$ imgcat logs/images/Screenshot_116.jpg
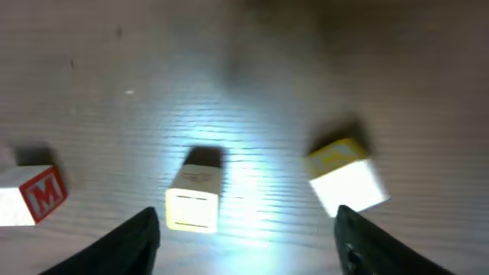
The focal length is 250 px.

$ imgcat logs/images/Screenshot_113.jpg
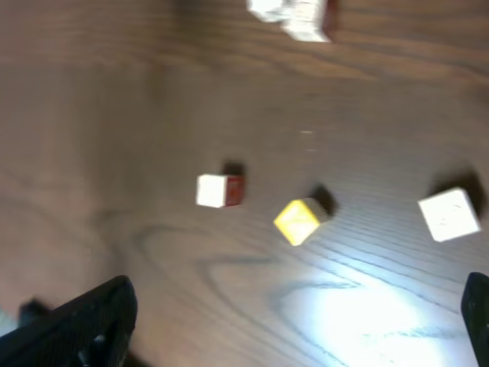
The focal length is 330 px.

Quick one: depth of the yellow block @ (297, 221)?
~28.1 cm
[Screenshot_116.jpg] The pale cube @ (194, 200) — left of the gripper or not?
Yes
